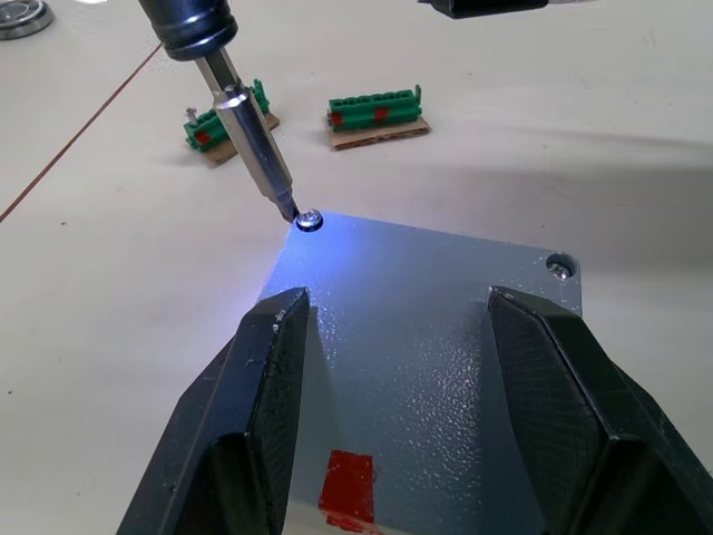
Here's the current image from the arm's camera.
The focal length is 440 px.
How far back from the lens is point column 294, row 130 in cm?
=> 24.0cm
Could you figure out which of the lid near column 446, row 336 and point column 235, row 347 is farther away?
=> The lid near column 446, row 336
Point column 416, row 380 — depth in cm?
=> 9.6cm
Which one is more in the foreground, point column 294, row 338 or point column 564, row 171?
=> Point column 294, row 338
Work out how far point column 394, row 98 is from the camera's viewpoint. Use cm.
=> 22.2cm
